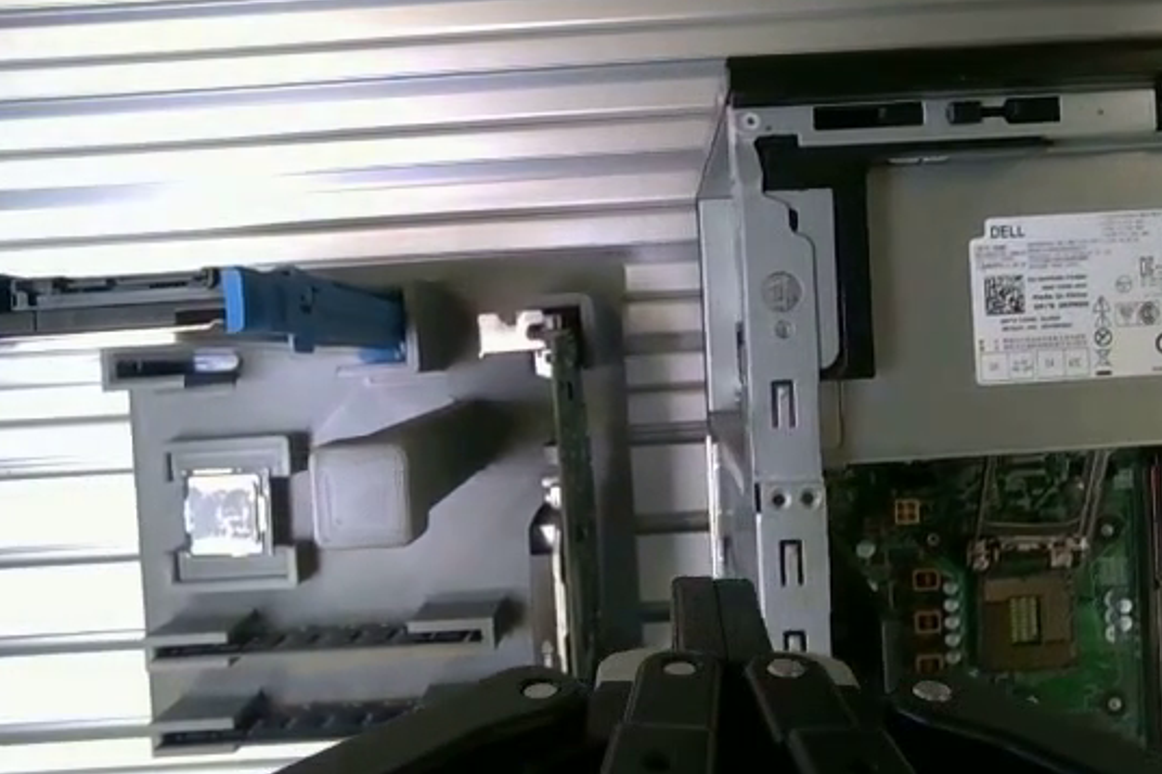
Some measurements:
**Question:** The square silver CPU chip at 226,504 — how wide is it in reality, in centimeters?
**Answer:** 3.6cm.

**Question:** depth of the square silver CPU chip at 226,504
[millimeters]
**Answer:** 358mm.

